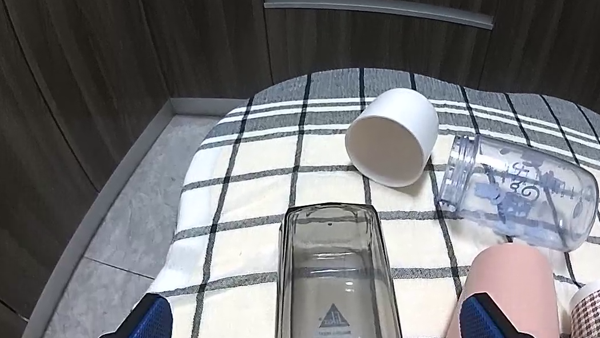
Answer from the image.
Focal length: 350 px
(1) If a torch held at the camera lights two identical objects, which ends up lit more strongly, the white cup near (391, 140) or the pink cup near (515, 274)?
Solution: the pink cup
(2) After flipping this image so top swaps with bottom, is the pink cup near (515, 274) on the right or left?
Solution: right
(3) To get the white cup near (391, 140) centred in the shot as soon as possible, should the camera turn left or right?
Solution: right
(4) To blur out the white cup near (391, 140) for privacy, which half of the image can stay sharp, left or right?
Solution: left
